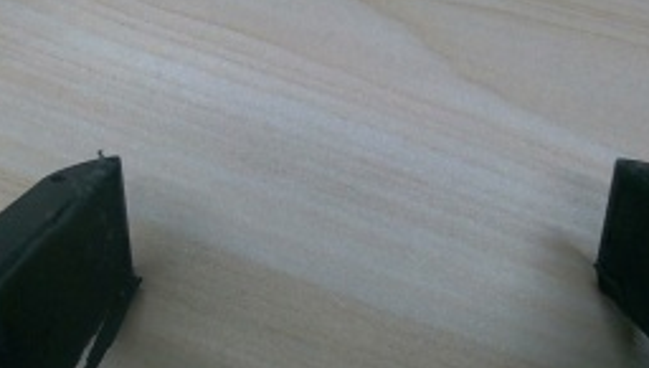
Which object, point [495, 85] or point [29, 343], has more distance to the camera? point [495, 85]
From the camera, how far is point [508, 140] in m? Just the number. 0.113
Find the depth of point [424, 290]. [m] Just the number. 0.100
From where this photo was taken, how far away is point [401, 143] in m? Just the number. 0.112
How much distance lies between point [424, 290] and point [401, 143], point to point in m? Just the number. 0.030
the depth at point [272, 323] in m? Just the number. 0.097
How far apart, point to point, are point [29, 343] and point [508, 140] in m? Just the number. 0.091
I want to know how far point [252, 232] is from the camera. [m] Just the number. 0.104
